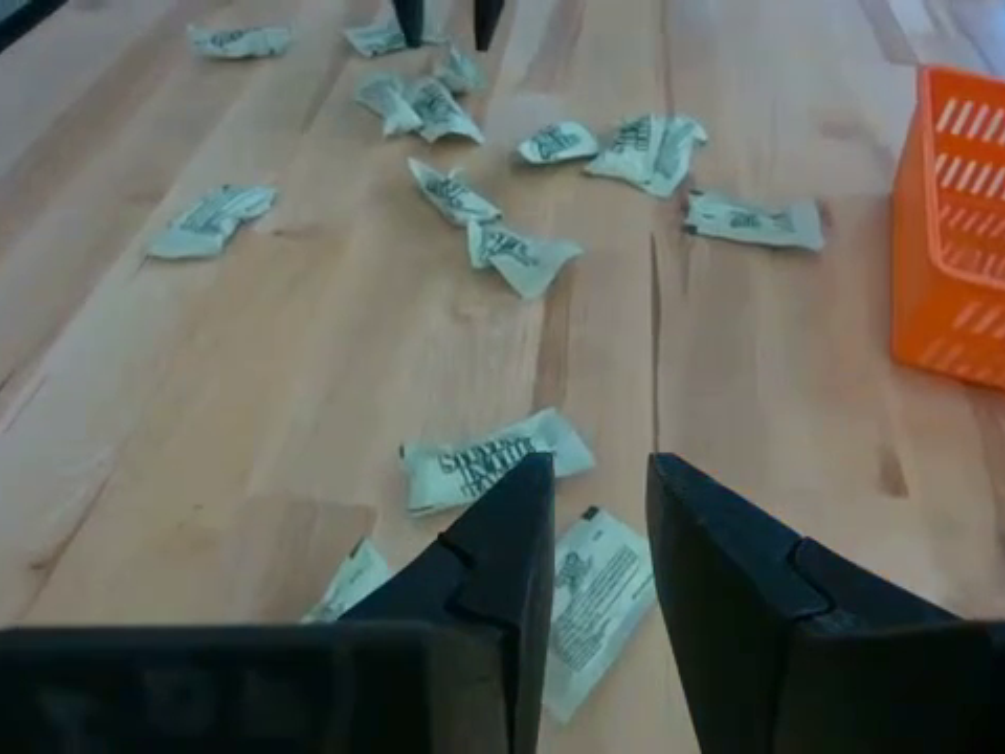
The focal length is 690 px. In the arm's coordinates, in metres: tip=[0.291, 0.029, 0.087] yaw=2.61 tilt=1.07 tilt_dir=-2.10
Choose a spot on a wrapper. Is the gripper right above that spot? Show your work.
Wrapper: pixel (597, 597)
Going straight down, the gripper lands at: (587, 682)
Gap right in the picture ≈ 0.004 m
Gap up in the picture ≈ 0.023 m
Picture right, in the arm's axes = (cos(yaw), sin(yaw)) = (cos(2.61), sin(2.61)) = (-0.862, 0.507)
Picture up, in the arm's axes = (-sin(yaw), cos(yaw)) = (-0.507, -0.862)
Move = gap right × picture right + gap up × picture up = 0.004 × (-0.862, 0.507) + 0.023 × (-0.507, -0.862) = (-0.015, -0.018) m
Target = tip + move = (0.291, 0.029) + (-0.015, -0.018) = (0.276, 0.011) m
Distance to move = √((-0.015)² + (-0.018)²) = 0.023 m
Lined up (within 0.02 m)? 0.023 ≥ 0.02, so no
